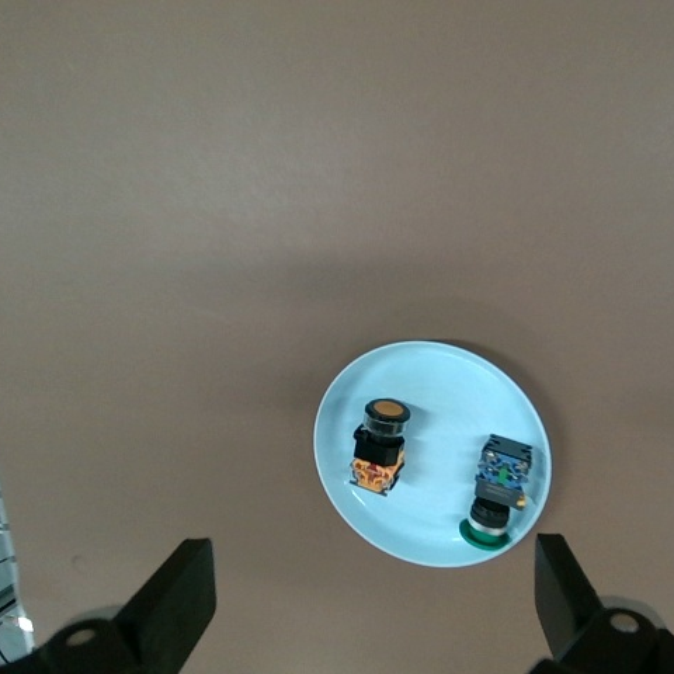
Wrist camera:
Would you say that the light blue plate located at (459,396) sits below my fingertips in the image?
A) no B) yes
A
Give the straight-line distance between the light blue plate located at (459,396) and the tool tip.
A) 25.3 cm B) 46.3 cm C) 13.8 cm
A
